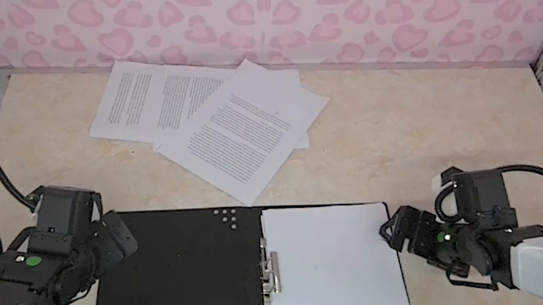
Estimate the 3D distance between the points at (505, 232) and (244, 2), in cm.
65.4
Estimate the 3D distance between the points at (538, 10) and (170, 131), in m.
0.768
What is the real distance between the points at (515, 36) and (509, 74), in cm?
7.8
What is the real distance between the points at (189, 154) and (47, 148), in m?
0.272
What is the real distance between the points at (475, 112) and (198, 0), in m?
0.594
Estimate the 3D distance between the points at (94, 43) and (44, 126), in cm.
20.2
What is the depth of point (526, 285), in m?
0.638
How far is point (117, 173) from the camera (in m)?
1.080
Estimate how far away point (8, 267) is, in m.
0.603
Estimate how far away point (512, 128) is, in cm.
113.8
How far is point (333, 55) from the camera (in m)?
1.255
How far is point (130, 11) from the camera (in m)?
1.157
